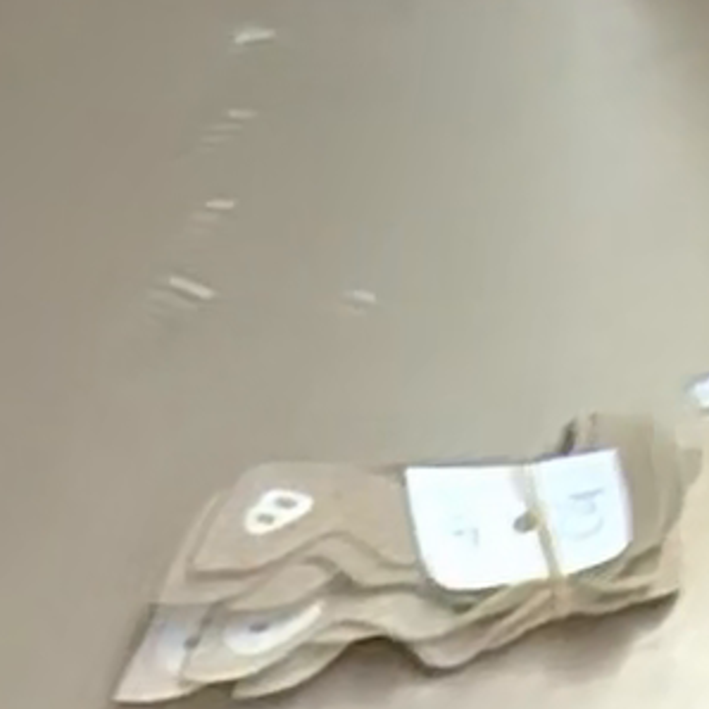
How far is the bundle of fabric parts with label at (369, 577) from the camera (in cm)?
43.5
